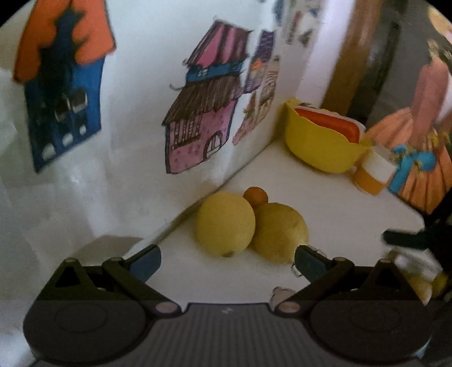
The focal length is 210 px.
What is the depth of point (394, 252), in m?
0.25
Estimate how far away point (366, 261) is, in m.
0.24
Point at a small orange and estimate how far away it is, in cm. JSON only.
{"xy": [256, 196], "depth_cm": 25.3}
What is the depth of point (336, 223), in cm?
29.0
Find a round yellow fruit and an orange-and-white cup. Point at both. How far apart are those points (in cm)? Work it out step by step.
Round yellow fruit: at (225, 221), depth ≈ 17.7 cm
Orange-and-white cup: at (377, 168), depth ≈ 35.9 cm
Offset in the image plane ≈ 32.8 cm
Depth offset = 35.9 - 17.7 = 18.2 cm
Distance = √(offset in the image plane² + depth offset²) = √(32.8² + 18.2²) = 37.5 cm
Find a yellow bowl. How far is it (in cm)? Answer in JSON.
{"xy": [324, 148], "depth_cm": 34.9}
